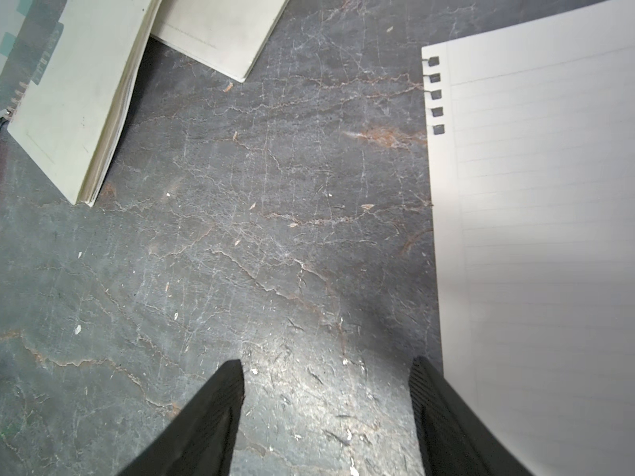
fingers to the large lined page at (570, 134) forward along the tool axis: 6.8 centimetres
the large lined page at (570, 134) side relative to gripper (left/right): Right
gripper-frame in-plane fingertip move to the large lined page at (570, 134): Right 11.4 centimetres, up 7.0 centimetres
